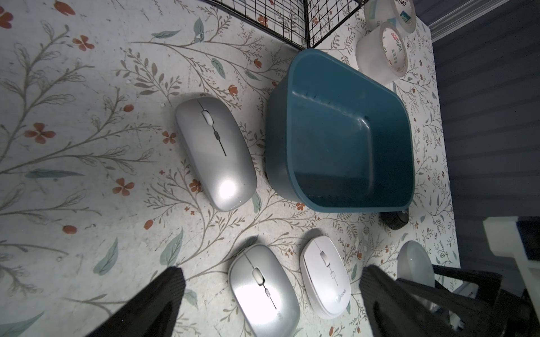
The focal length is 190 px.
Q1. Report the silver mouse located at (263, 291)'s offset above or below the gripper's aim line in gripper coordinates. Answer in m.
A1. down 0.101 m

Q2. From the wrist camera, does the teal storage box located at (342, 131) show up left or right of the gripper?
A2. right

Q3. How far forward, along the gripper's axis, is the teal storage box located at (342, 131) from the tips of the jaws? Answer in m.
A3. about 0.238 m

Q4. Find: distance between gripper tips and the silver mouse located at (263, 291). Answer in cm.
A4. about 11.4 cm

